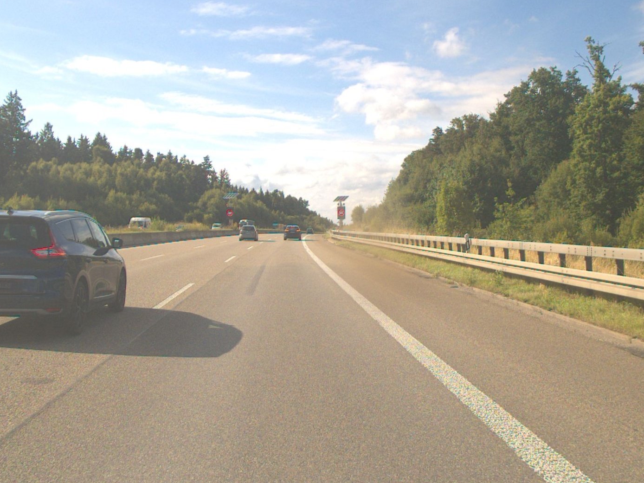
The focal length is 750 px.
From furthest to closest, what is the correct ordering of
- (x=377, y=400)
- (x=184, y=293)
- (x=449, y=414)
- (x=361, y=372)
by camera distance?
(x=184, y=293) > (x=361, y=372) > (x=377, y=400) > (x=449, y=414)

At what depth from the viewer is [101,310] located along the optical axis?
11372mm

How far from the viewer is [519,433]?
5682 mm

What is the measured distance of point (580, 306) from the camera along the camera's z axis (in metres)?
13.3

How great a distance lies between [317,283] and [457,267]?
623 cm

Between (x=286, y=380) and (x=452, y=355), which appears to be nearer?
(x=286, y=380)

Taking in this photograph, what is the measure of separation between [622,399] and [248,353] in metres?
4.17

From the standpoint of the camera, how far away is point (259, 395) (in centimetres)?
688

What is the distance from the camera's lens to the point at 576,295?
49.8 feet

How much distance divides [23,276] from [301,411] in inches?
148

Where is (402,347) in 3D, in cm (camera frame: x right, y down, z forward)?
(102, 130, 968)

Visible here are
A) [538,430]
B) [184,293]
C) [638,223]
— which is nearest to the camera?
[538,430]

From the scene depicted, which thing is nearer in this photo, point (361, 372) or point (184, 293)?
point (361, 372)

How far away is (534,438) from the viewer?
5.56 metres

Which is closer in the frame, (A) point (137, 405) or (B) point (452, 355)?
(A) point (137, 405)

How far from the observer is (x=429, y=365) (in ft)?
27.6

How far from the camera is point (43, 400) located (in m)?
6.42

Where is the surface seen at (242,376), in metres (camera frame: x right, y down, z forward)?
(-0.81, 1.32, 7.64)

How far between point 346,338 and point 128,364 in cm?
333

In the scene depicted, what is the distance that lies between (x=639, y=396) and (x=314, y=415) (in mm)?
3156

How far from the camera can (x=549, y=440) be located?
552cm

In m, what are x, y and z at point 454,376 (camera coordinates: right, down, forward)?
(1.37, 1.34, 7.89)

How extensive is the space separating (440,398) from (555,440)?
56.1 inches
